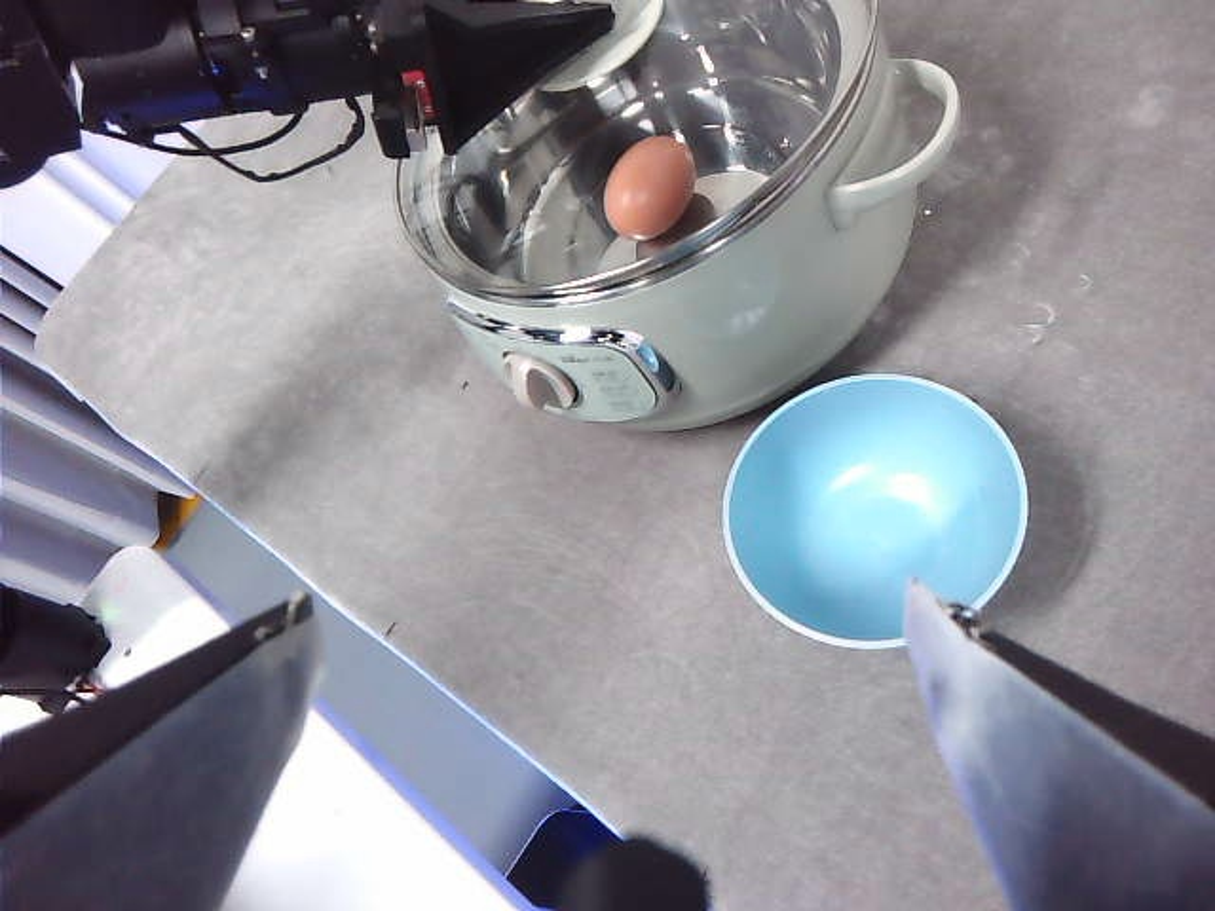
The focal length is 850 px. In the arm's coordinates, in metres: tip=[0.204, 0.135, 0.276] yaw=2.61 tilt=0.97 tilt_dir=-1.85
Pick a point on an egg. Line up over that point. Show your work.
Egg: pixel (650, 186)
Where the gripper would land: (842, 844)
Offset right in the picture ≈ -0.048 m
Offset up in the picture ≈ 0.298 m
Picture right, in the arm's axes = (cos(yaw), sin(yaw)) = (cos(2.61), sin(2.61)) = (-0.862, 0.507)
Picture up, in the arm's axes = (-sin(yaw), cos(yaw)) = (-0.507, -0.862)
Move = offset right × picture right + offset up × picture up = -0.048 × (-0.862, 0.507) + 0.298 × (-0.507, -0.862) = (-0.110, -0.281) m
Target = tip + move = (0.204, 0.135) + (-0.110, -0.281) = (0.094, -0.146) m
Distance to move = √((-0.110)² + (-0.281)²) = 0.302 m
Lined up before moving (within 0.02 m)? 0.302 ≥ 0.02, so no
